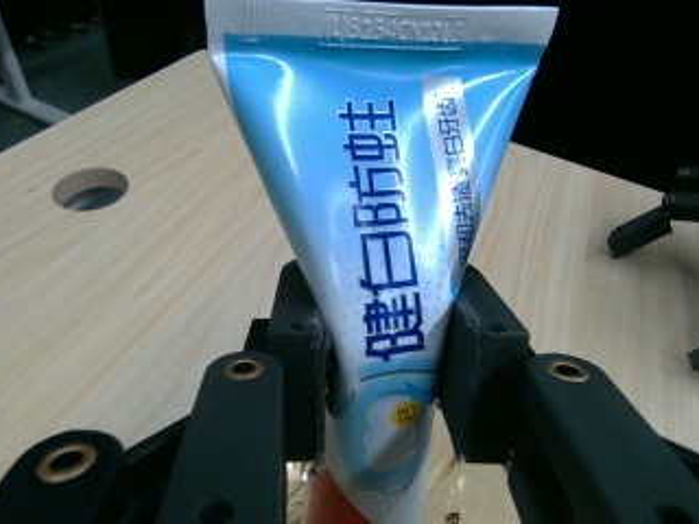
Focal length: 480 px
How far away from the viewer does the blue toothpaste tube at 363,219 sit, in inches? Round it. Leave out the unit. (Use absent if it's out of view.)
3
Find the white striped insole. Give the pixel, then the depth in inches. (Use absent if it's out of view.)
absent
